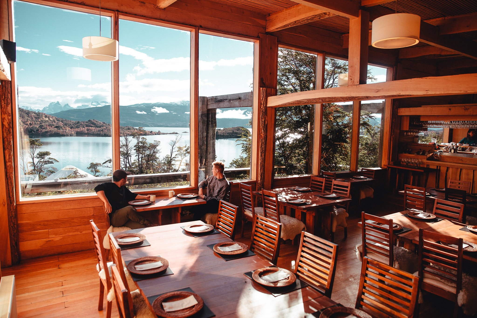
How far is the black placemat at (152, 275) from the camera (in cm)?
217.2
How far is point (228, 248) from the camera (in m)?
2.660
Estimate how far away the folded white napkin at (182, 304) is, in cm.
180.5
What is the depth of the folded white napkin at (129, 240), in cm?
279.3
